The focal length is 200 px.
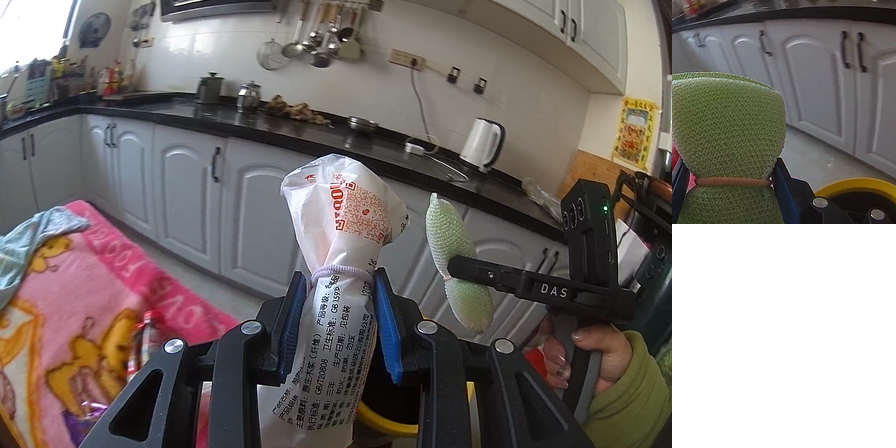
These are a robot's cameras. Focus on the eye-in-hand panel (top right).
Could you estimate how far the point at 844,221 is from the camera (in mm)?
76

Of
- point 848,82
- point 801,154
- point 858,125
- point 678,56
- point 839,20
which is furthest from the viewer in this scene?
point 678,56

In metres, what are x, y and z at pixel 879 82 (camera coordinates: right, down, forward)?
(0.304, -0.088, 0.586)

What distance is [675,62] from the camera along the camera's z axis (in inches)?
64.77

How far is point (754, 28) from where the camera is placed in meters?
0.852

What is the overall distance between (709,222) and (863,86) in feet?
2.126

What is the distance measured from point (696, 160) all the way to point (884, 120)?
684 millimetres

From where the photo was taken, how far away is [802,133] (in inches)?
47.94

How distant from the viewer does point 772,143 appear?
11.8cm

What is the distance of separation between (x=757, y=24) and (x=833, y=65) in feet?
1.254

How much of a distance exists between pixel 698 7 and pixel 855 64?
5.979 ft

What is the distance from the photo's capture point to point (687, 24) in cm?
130.4

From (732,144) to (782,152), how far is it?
105.9cm

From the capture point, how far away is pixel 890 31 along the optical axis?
0.459 m

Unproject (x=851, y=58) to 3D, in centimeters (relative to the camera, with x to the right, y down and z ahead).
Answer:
(22.2, -16.5, 61.2)

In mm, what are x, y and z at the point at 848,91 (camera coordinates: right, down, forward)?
(234, -72, 707)

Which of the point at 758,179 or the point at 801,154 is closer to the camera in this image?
the point at 758,179

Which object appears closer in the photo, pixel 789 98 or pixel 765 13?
pixel 765 13

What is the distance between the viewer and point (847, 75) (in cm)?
66.6

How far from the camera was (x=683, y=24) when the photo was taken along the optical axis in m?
1.387

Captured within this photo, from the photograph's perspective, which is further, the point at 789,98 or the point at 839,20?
the point at 789,98

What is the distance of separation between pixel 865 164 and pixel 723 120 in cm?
97.6

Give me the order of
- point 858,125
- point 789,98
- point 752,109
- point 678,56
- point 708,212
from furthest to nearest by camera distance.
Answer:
point 678,56 → point 789,98 → point 858,125 → point 752,109 → point 708,212
